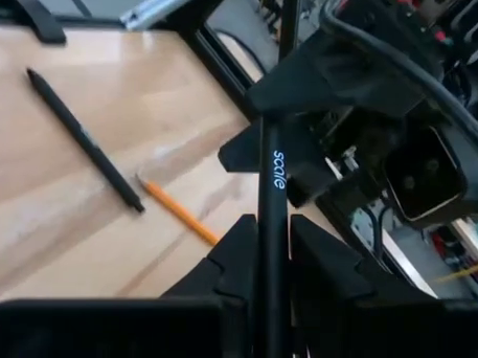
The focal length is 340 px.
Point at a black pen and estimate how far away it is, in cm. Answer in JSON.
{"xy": [107, 169], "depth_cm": 26.5}
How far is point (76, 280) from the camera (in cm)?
20.7
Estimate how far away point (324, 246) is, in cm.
8.0
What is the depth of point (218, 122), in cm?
43.9
